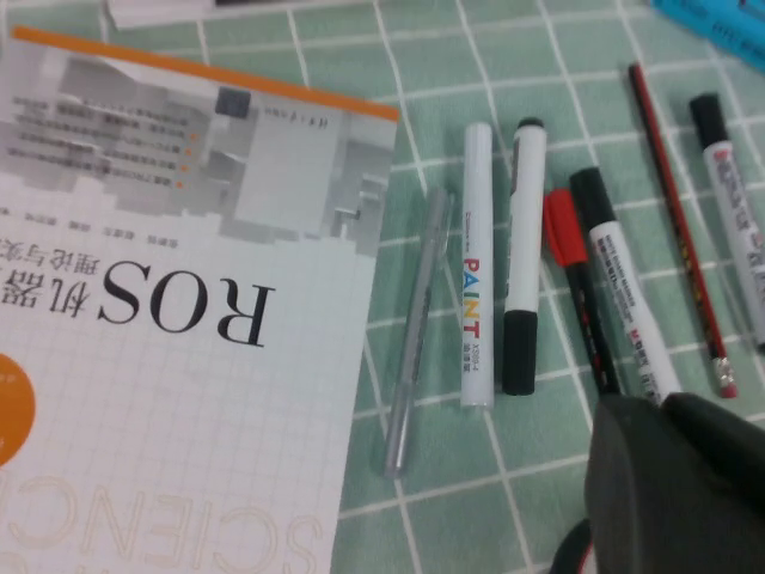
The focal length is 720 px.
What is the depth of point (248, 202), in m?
0.33
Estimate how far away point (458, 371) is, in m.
0.33
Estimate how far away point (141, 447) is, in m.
0.29
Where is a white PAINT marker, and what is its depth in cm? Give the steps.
Position in the image: (477, 269)
Opposite edges: (463, 265), (493, 265)
Apparent size = 493 - 463 = 30 px
Actual size: about 1.4 cm
Distance = focal length * actual size / apparent size = 720 * 1.4 / 30 = 33.6 cm
